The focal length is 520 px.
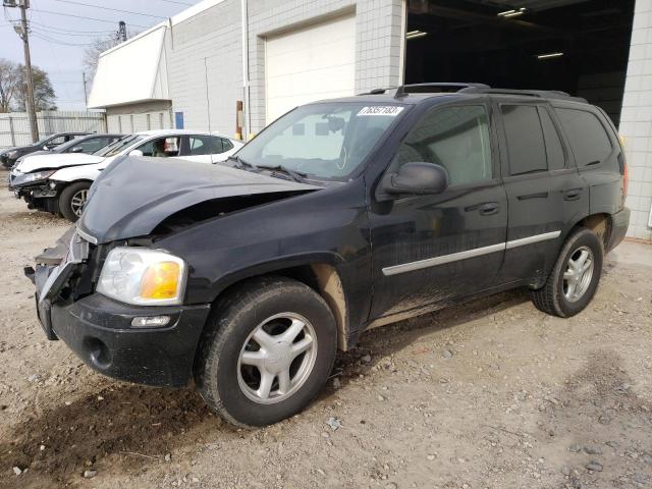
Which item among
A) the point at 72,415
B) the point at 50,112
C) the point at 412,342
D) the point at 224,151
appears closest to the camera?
the point at 72,415

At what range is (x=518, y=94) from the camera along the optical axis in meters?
4.05

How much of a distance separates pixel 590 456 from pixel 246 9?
46.6ft

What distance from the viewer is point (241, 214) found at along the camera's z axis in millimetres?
2598

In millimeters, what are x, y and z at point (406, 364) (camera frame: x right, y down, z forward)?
(572, 845, 3639)

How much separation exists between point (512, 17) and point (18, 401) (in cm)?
1573

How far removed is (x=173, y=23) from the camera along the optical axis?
2031 centimetres

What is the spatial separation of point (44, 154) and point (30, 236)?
218 cm

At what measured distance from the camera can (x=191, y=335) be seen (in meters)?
2.46

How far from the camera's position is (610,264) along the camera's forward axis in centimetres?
628

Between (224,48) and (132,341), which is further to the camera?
(224,48)

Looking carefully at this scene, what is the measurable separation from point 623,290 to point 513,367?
95.6 inches

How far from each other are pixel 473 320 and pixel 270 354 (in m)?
2.35

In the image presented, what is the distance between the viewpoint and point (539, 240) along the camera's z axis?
394 centimetres

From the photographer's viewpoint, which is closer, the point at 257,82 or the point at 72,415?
the point at 72,415

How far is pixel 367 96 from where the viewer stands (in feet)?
13.1

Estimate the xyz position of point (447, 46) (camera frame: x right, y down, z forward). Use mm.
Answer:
(4532, -7377, 19188)

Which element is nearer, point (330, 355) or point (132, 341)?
point (132, 341)

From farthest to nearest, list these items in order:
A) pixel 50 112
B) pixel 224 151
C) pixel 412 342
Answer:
pixel 50 112
pixel 224 151
pixel 412 342

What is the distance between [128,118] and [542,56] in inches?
839

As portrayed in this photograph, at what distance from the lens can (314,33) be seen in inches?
484

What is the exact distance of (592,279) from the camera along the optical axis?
461cm

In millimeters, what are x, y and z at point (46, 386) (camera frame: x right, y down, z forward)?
(-1767, 898, 3256)
